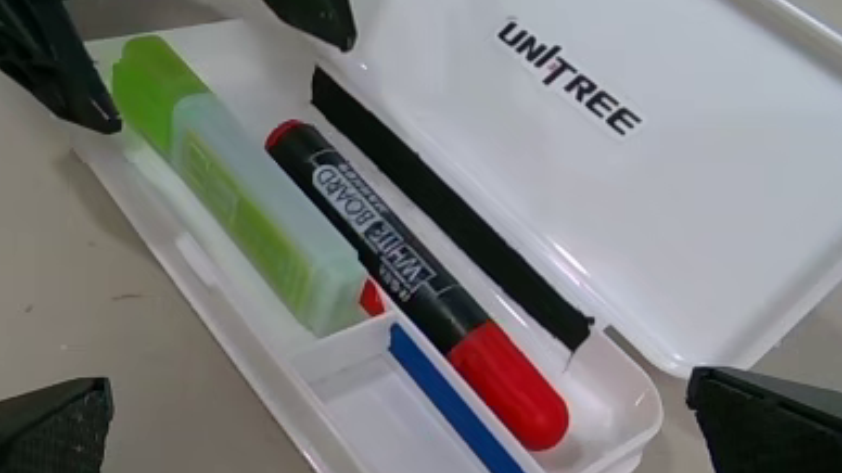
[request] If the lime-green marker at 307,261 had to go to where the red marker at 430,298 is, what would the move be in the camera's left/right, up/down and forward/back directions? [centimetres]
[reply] Right 3.5 centimeters, down 1.0 centimeters, forward 1.0 centimeters.
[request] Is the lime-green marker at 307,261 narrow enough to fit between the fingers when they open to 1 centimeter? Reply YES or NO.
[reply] NO.
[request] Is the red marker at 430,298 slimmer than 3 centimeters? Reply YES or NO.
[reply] YES.
